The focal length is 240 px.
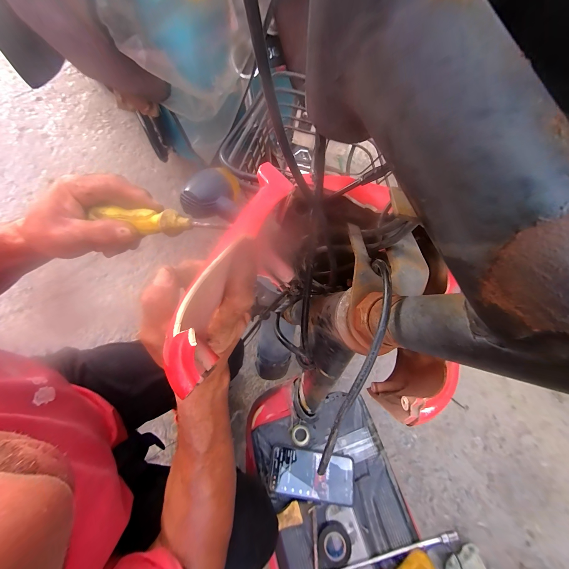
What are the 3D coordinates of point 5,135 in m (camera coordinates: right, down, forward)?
(-1.571, -0.838, 1.380)

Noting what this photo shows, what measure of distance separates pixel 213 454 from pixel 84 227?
0.265 meters

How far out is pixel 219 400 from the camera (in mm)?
258

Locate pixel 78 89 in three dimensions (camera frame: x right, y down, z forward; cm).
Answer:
(-134.9, -127.3, 160.0)

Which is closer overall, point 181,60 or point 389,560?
point 389,560

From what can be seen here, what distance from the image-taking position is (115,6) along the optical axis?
1.404 feet

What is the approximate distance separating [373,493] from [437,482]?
53.1 cm

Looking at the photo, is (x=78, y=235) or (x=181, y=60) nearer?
(x=78, y=235)

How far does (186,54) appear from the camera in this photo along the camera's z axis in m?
0.526

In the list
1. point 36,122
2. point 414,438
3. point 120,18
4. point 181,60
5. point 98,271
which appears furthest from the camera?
point 36,122

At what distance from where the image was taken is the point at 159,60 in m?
0.527

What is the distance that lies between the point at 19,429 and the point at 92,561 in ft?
0.436

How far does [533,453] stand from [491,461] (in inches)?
6.02

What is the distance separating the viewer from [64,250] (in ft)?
0.834

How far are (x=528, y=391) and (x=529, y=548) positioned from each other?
18.59 inches

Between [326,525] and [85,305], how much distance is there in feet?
3.547

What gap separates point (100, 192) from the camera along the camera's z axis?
0.785ft

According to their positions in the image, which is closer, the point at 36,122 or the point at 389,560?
the point at 389,560

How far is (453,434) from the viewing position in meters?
0.876

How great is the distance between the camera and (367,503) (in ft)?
1.559

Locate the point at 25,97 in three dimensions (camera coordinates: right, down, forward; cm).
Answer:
(-161.6, -116.6, 152.5)

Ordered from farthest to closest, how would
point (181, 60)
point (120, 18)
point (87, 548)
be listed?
point (181, 60) > point (120, 18) > point (87, 548)

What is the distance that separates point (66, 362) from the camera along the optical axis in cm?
46.0
